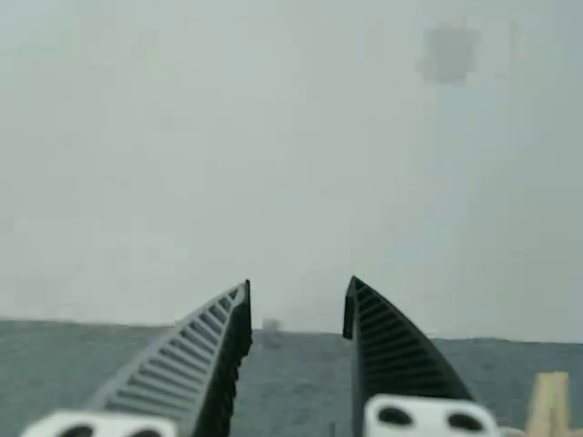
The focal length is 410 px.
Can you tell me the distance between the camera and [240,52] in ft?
1.370

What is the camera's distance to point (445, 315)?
55.1 cm

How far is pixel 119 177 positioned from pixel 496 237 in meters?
0.450

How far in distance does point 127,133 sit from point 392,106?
0.944ft

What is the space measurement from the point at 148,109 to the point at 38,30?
0.419 ft

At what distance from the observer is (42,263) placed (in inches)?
20.09

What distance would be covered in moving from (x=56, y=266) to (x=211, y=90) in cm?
29.2

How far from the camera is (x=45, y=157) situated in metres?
0.470

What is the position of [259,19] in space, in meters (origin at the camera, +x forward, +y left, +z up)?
(0.405, 0.023, 0.190)

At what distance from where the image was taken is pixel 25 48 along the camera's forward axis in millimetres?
424

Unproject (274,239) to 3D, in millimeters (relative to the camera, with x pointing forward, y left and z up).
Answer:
(507, 10, -32)

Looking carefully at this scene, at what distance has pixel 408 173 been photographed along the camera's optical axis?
1.534 feet

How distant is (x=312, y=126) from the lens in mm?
446

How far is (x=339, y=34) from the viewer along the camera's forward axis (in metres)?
0.408

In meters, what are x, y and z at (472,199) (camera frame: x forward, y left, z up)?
(0.480, -0.219, 0.017)

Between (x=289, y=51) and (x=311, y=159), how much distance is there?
0.377 feet

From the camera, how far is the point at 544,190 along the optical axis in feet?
1.547

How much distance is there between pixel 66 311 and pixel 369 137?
1.427 feet
